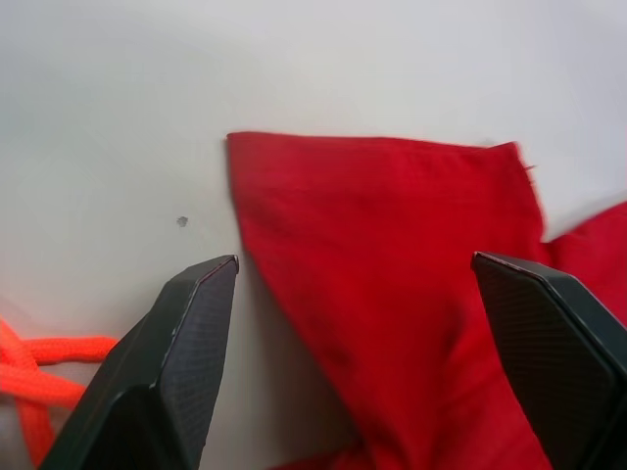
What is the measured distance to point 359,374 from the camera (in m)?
0.094

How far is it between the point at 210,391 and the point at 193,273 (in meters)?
0.023

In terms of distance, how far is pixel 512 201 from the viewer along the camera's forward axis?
0.142m

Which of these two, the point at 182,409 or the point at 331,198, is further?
the point at 331,198

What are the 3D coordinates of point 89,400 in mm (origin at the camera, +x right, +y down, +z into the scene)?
(-32, 24, 55)

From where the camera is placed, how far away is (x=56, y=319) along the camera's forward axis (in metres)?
0.087

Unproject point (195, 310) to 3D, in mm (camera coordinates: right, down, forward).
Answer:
(-21, 14, 70)

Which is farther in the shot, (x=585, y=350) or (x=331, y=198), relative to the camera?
(x=331, y=198)

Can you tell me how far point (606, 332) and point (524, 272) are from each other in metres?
0.020

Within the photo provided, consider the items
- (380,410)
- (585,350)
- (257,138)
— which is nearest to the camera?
(585,350)

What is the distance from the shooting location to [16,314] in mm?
85

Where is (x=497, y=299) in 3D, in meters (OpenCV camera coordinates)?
(0.043, 0.015, 0.089)

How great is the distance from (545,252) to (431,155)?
5.3 cm

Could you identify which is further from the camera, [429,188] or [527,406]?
[429,188]

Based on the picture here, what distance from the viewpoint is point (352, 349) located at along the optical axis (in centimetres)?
9.6

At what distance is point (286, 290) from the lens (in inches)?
4.14

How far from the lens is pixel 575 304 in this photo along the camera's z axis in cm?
6.6

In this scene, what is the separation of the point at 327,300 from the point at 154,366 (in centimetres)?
5.1

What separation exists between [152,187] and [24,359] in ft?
0.165

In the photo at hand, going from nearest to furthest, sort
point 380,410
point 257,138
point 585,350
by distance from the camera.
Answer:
point 585,350
point 380,410
point 257,138

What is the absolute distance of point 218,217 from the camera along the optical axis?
0.362 feet

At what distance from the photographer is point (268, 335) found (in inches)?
4.11

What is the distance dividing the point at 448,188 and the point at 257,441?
101 millimetres
